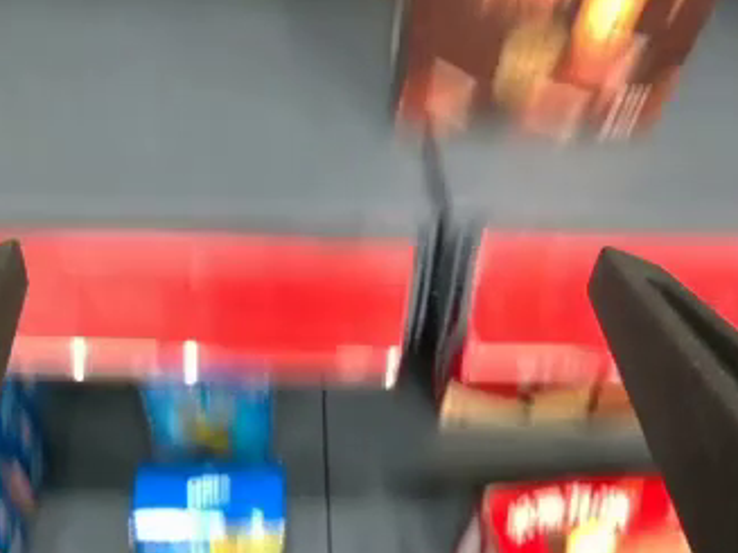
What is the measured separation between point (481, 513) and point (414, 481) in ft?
0.42

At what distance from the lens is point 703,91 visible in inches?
11.63

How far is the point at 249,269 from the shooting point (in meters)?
0.23

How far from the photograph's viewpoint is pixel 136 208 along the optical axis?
226mm

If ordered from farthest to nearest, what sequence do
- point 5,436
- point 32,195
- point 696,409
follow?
1. point 5,436
2. point 32,195
3. point 696,409

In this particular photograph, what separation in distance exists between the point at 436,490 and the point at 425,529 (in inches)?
1.41

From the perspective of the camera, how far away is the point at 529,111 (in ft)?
0.89

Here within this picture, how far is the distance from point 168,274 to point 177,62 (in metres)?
0.10

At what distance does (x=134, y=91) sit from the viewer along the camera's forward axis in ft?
0.87

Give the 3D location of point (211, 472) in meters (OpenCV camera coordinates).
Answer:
(-0.110, 0.136, 0.496)

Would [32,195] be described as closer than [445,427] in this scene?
Yes

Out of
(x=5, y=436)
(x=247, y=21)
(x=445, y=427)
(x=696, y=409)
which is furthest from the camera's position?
(x=445, y=427)

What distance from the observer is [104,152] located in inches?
9.52

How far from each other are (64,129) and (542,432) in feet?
1.77

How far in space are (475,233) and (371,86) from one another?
0.08 meters

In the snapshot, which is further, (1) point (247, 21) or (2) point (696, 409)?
(1) point (247, 21)

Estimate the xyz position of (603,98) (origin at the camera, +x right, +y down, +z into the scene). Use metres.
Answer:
(0.079, -0.062, 0.269)

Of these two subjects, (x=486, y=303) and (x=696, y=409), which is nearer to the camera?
(x=696, y=409)

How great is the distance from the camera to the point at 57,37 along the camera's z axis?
0.28m

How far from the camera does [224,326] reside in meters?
0.24

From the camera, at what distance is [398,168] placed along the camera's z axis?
25.3 centimetres

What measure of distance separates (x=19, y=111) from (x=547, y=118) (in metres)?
0.19

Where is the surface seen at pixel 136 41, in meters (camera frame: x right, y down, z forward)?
(-0.093, -0.094, 0.285)
